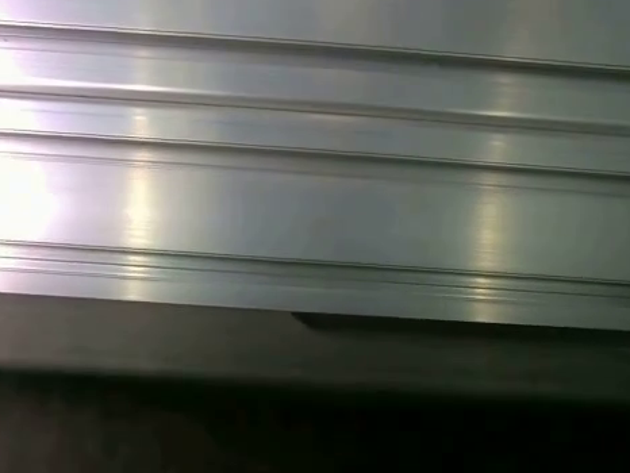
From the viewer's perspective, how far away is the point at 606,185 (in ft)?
0.711

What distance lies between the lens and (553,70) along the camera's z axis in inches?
8.13

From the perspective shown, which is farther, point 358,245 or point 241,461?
point 358,245

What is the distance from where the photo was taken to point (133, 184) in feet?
0.687

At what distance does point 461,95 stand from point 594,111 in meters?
0.051

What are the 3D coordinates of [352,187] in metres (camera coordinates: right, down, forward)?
(0.014, -0.019, 0.214)

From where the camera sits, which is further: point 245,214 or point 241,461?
point 245,214

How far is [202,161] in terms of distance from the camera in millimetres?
209

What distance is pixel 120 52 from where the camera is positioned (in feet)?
0.647

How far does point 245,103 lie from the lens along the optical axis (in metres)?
0.200

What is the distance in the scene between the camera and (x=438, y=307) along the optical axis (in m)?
0.217

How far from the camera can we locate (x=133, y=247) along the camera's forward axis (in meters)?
0.211

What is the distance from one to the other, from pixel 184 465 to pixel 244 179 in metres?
0.110

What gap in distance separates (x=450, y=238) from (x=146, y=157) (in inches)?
4.89

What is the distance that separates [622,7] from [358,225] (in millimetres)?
127

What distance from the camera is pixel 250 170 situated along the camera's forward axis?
0.211 m

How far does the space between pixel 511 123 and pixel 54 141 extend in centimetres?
17.4

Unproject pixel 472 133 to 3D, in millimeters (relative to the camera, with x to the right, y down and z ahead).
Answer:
(59, -39, 207)

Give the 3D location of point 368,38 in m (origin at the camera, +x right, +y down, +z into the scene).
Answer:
(0.019, -0.073, 0.202)

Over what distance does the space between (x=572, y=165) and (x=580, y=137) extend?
1.1 cm
